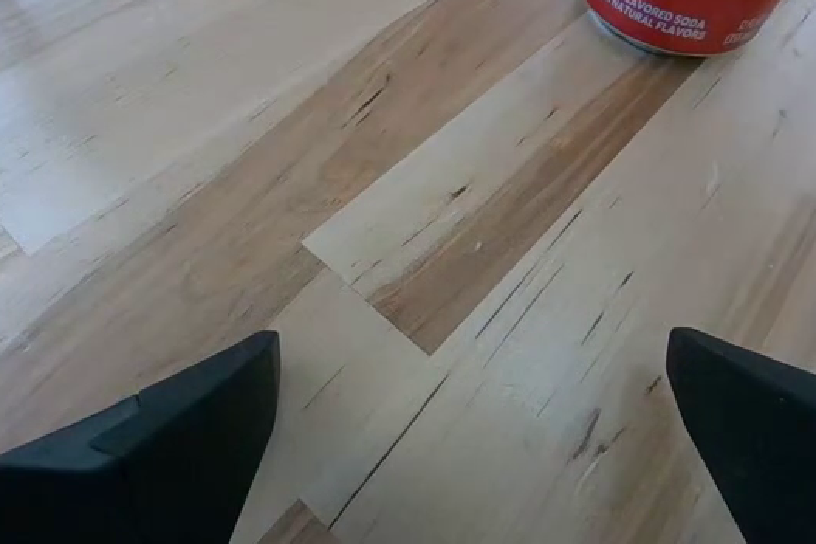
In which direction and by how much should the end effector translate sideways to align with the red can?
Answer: right: 6.8 cm
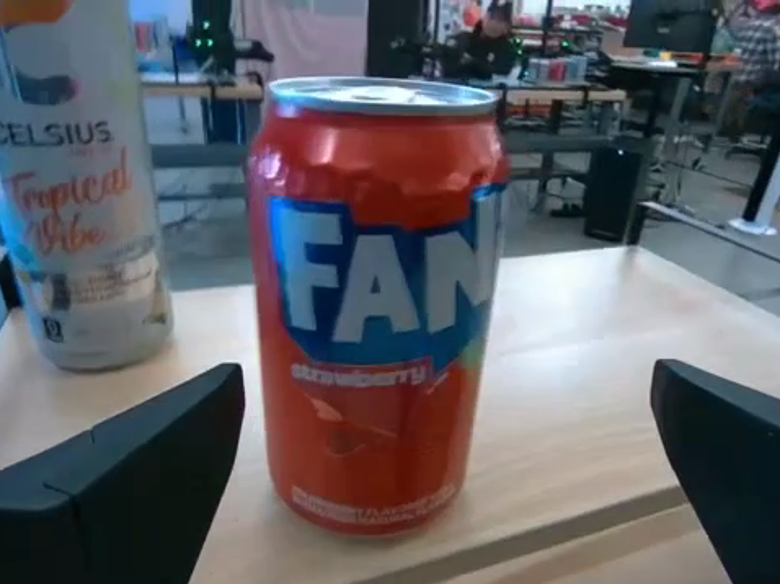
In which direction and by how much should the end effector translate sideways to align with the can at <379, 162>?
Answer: left: 1.4 cm
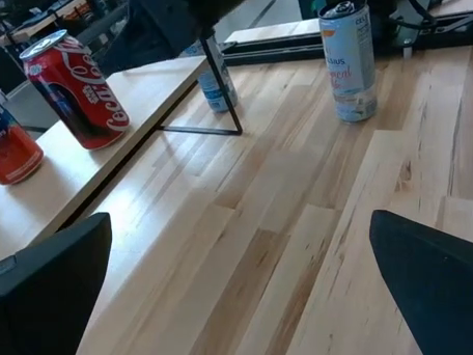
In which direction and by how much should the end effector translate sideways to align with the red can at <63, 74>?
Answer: left: 15.7 cm
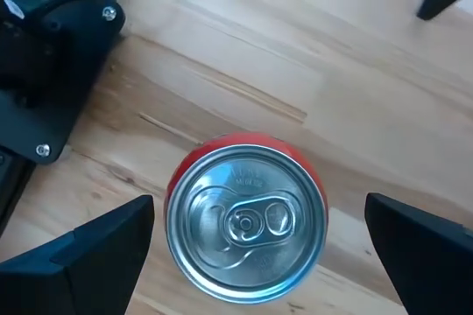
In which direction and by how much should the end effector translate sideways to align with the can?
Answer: left: 0.5 cm
